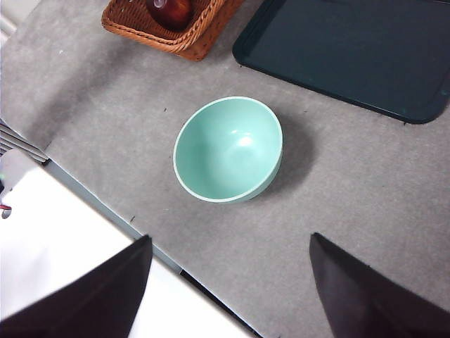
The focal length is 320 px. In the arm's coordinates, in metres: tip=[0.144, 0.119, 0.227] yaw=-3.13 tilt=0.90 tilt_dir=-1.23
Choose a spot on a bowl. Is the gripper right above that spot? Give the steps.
Bowl: pixel (228, 148)
Going straight down, the gripper lands at: (314, 293)
Error right in the picture ~ -0.083 m
Error up in the picture ~ 0.166 m
Picture right, in the arm's axes = (cos(yaw), sin(yaw)) = (cos(-3.13), sin(-3.13)) = (-1.000, -0.012)
Picture up, in the arm's axes = (-sin(yaw), cos(yaw)) = (0.012, -1.000)
Move = error right * picture right + error up * picture up = -0.083 * (-1.000, -0.012) + 0.166 * (0.012, -1.000) = (0.085, -0.165) m
Target = tip + move = (0.144, 0.119) + (0.085, -0.165) = (0.229, -0.046) m
Length of the move = sqrt(0.085**2 + (-0.165)**2) = 0.186 m
Lined up (within 0.02 m)? 0.186 >= 0.02, so no
